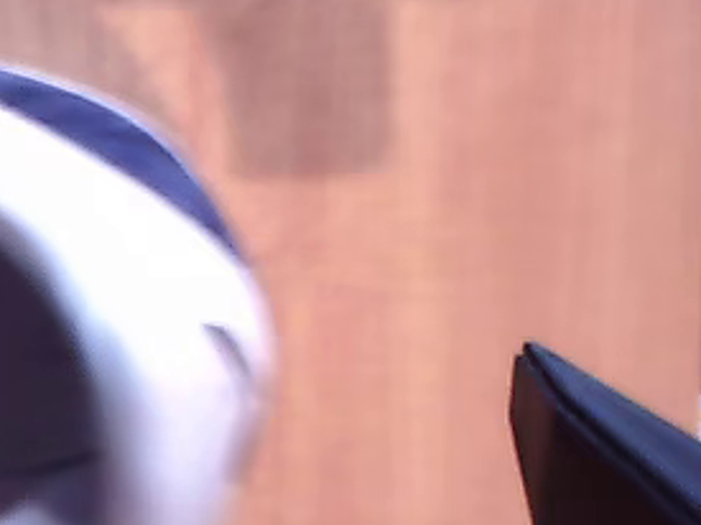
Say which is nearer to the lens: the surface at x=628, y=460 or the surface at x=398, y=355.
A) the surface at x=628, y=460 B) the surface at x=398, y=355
A)
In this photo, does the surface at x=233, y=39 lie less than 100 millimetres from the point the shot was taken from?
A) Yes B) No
B)
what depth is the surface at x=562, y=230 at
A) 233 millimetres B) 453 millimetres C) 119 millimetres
A)
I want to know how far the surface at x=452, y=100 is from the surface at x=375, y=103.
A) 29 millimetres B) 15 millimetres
B)
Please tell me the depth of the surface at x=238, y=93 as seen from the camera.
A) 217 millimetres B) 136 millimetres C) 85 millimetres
A)
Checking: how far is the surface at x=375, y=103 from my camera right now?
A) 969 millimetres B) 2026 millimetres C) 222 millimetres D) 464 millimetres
C)
